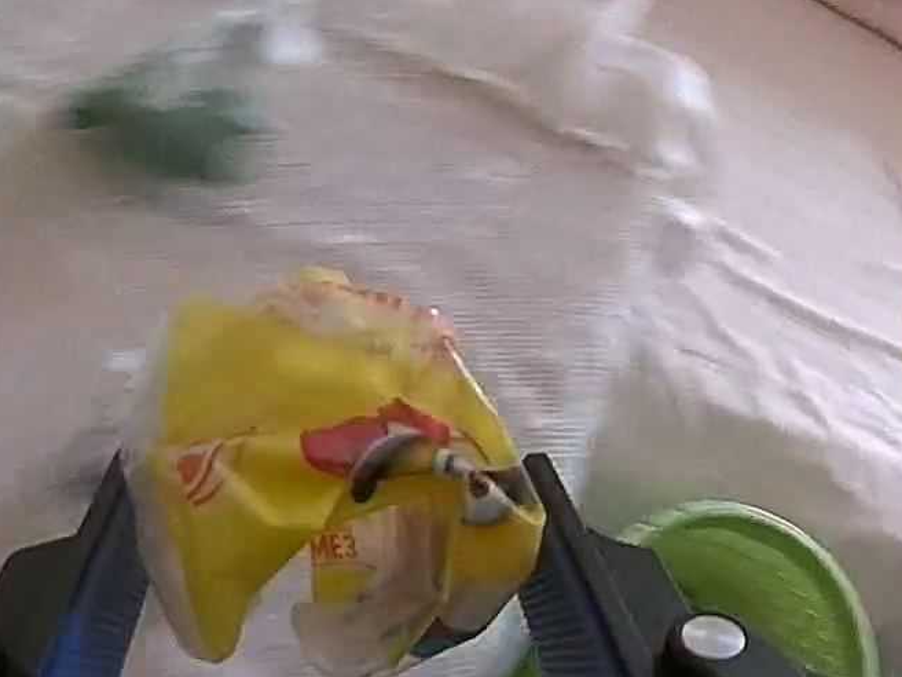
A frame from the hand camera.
Measured from the camera, the yellow wrapper seen at (325,383) is 9.7 cm away.
The yellow wrapper seen at (325,383) is roughly 4.6 cm across.
